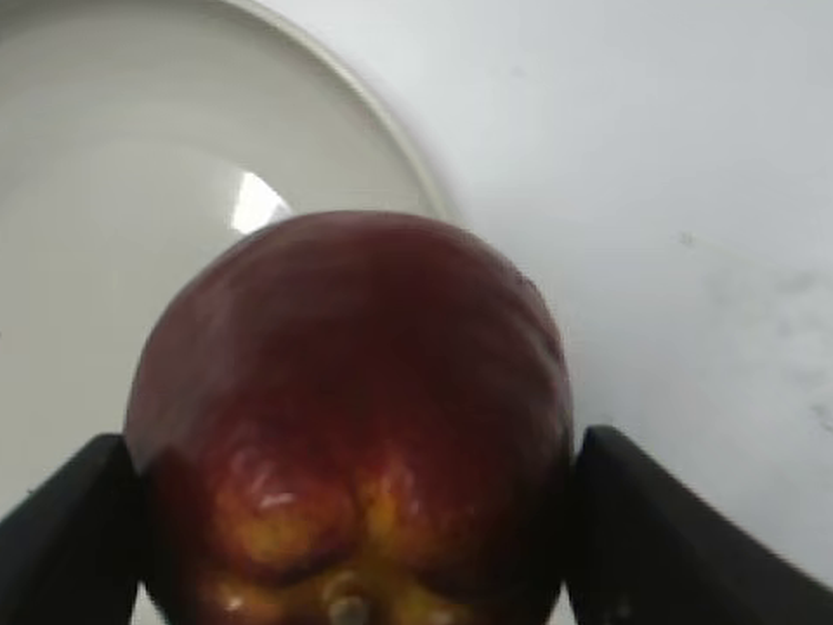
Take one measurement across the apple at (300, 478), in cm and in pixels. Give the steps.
Real size ≈ 5.7 cm
Edge pixels: (148, 501), (572, 439)
Size in pixels = √((572 - 148)² + (501 - 439)²) = 429 px
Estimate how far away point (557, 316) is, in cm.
25.0
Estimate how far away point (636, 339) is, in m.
0.25
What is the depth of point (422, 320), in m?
0.11
